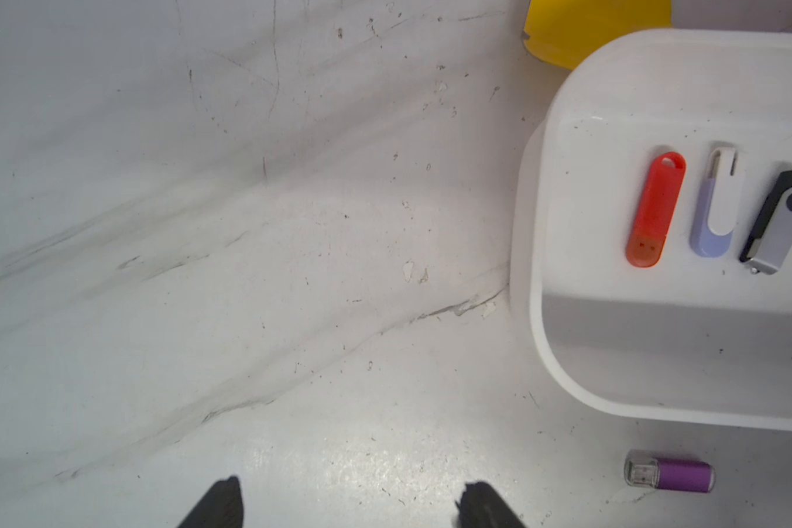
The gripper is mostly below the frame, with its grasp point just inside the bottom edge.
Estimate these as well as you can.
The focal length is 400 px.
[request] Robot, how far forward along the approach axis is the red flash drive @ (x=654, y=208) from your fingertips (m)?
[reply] approximately 0.164 metres
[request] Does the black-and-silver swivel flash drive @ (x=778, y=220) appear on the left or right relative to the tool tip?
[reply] right
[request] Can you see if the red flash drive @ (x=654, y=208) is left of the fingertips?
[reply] no
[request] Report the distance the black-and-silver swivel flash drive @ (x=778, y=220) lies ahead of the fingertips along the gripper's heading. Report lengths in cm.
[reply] approximately 15.6 centimetres
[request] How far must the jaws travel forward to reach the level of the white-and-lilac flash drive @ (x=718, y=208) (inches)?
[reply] approximately 6.3 inches
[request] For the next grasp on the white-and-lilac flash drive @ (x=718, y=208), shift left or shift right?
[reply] right
